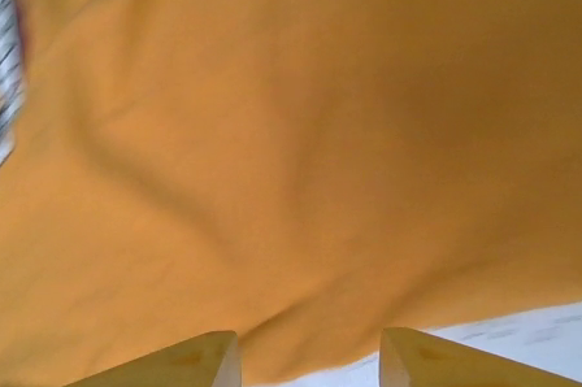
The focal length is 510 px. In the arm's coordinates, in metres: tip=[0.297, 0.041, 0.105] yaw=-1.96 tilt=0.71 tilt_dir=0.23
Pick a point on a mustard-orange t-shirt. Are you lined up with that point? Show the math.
Mustard-orange t-shirt: at (350, 91)
Spot straight below the gripper: (426, 290)
Gap right in the picture ≈ -0.026 m
Gap up in the picture ≈ 0.074 m
Picture right, in the arm's axes = (cos(yaw), sin(yaw)) = (cos(-1.96), sin(-1.96)) = (-0.379, -0.925)
Picture up, in the arm's axes = (-sin(yaw), cos(yaw)) = (0.925, -0.379)
Move = gap right · picture right + gap up · picture up = -0.026 · (-0.379, -0.925) + 0.074 · (0.925, -0.379) = (0.078, -0.004) m
Target = tip + move = (0.297, 0.041) + (0.078, -0.004) = (0.375, 0.037) m
Distance to move = √(0.078² + (-0.004)²) = 0.078 m
Lined up (within 0.02 m)? 0.078 ≥ 0.02, so no
